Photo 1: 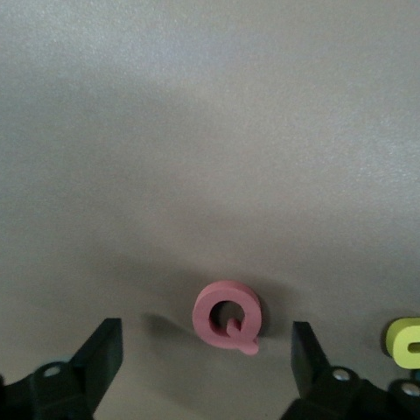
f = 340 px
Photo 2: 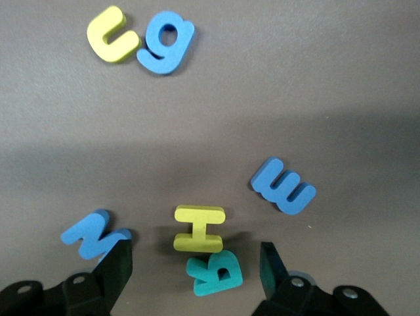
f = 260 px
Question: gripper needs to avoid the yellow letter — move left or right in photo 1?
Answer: Left.

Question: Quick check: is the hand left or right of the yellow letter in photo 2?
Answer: Right.

